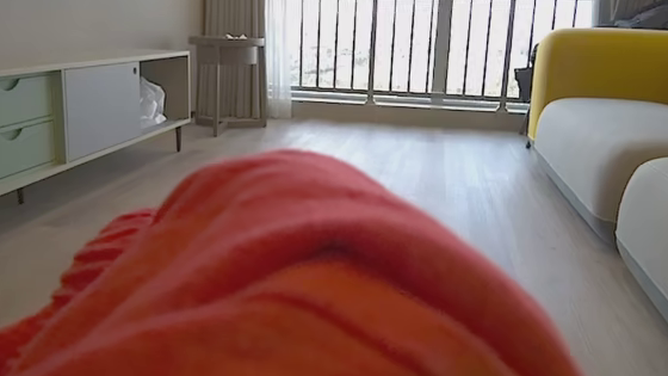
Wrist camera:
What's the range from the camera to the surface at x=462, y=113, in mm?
3469 millimetres.
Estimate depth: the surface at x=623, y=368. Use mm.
1251 millimetres.
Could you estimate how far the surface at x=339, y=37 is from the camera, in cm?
364.5 centimetres.
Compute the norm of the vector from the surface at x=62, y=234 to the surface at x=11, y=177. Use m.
0.228 metres.
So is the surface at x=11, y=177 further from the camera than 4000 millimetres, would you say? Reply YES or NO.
NO.
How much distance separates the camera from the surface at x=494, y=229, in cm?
194.2 centimetres.
